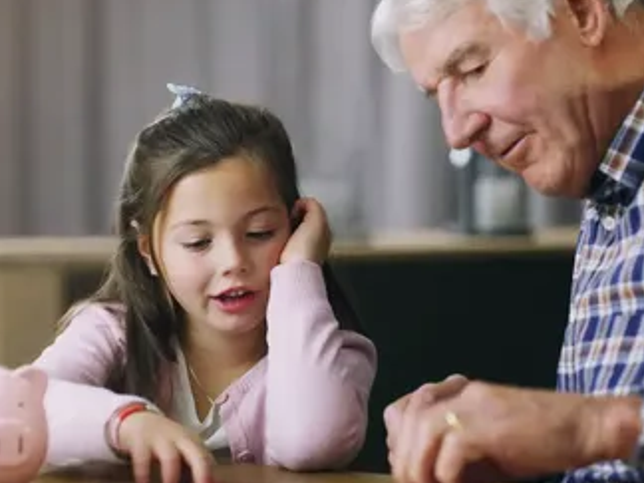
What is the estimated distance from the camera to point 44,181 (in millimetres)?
3280

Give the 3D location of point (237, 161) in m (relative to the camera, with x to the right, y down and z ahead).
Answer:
(-0.09, -0.09, 1.73)

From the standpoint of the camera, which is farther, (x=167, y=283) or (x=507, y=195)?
(x=507, y=195)

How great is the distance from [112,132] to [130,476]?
1.93m

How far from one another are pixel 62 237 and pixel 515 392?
7.18ft

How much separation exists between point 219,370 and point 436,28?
0.55m

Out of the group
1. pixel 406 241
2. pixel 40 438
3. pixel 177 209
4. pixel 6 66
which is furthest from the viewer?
pixel 6 66

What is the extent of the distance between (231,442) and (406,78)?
145cm

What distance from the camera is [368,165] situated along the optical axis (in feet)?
9.95

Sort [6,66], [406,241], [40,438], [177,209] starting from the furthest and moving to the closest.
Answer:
[6,66], [406,241], [177,209], [40,438]

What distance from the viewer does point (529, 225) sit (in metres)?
2.70

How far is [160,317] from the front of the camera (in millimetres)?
1786

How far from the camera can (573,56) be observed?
139 cm

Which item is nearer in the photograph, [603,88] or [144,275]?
[603,88]

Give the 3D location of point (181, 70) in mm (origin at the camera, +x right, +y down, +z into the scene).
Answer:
(-288, -352, 3232)

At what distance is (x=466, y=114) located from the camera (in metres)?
1.41

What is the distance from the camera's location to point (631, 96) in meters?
1.41

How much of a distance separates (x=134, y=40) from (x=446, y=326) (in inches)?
42.2

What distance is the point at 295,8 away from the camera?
312cm

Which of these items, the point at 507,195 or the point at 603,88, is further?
the point at 507,195

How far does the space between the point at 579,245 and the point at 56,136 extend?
1.92 meters

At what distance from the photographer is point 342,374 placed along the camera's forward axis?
1631 mm

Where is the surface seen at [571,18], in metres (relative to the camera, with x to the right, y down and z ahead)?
(0.22, -0.20, 1.39)
